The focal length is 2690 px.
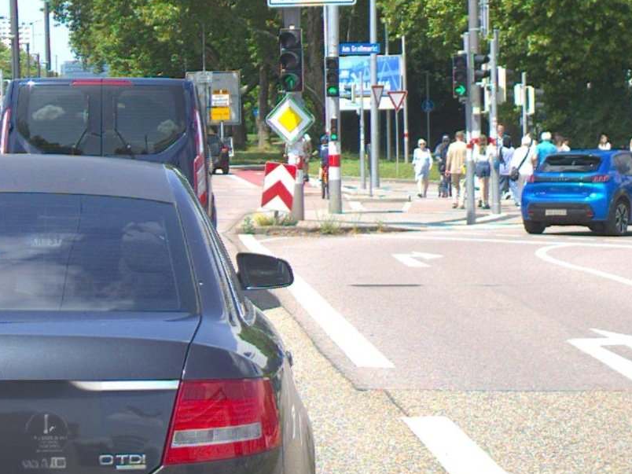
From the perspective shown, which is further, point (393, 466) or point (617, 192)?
point (617, 192)

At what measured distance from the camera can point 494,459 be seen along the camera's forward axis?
12.6 meters

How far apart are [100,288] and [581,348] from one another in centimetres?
1210

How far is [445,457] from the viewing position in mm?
12573

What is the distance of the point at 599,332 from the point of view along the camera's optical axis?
810 inches

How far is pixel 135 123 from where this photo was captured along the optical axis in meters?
22.2

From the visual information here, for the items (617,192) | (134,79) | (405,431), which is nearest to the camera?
(405,431)

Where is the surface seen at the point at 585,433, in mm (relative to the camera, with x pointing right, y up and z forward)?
(1359, -989, 13778)

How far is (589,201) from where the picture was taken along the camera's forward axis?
146ft

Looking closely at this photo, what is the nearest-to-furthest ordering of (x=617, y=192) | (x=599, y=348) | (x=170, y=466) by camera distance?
(x=170, y=466) < (x=599, y=348) < (x=617, y=192)

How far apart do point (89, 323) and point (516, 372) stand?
35.8ft

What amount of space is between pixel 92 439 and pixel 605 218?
38958 mm

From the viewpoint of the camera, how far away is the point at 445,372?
17.2 meters

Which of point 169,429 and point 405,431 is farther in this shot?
point 405,431

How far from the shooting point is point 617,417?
1461 cm

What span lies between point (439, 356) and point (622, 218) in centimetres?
2671

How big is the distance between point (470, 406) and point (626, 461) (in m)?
2.40

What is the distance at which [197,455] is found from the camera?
20.5ft

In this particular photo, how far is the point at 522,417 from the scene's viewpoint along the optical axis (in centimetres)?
1464

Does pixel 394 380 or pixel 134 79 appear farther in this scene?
pixel 134 79

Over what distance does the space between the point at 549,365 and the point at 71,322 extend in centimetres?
1170

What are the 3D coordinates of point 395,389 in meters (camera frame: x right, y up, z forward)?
(0.46, -0.90, 16.03)

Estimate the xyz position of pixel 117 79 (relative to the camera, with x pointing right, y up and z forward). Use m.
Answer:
(-1.64, 1.29, 22.28)
